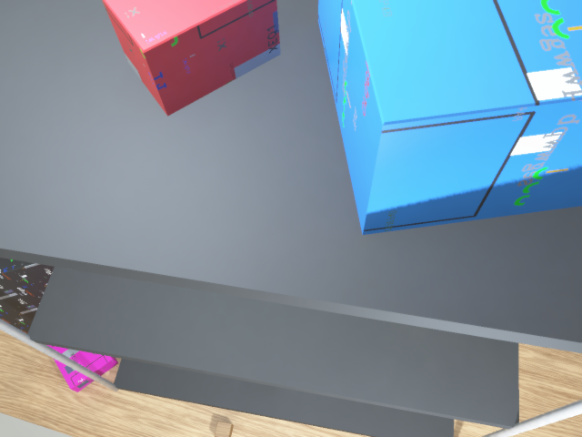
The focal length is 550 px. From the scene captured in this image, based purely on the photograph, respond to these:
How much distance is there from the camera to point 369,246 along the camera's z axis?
0.30m

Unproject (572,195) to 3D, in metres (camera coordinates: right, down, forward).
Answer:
(0.146, -0.012, 0.287)

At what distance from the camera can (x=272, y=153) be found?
1.065ft

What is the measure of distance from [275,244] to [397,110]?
11.4cm

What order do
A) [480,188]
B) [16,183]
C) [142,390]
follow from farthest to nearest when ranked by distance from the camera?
[142,390], [16,183], [480,188]

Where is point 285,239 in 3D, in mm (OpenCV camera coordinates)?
(-3, 12, 299)

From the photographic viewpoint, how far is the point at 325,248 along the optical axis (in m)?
0.30

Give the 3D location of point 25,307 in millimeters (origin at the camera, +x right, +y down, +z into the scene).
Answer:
(-367, 123, 766)

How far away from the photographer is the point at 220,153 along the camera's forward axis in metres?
0.33

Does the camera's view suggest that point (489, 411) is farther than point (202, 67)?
Yes

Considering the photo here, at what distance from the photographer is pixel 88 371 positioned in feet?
2.30

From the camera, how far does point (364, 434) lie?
0.76 meters

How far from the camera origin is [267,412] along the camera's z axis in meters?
0.77

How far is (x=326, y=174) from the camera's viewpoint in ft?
1.04

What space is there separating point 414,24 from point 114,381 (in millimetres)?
737

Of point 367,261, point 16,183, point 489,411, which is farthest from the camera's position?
point 489,411

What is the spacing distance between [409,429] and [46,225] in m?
0.61

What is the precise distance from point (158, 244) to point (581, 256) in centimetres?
22.4

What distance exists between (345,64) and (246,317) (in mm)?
337

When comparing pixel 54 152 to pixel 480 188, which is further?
pixel 54 152

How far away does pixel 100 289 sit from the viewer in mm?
577

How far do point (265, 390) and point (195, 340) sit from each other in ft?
0.90
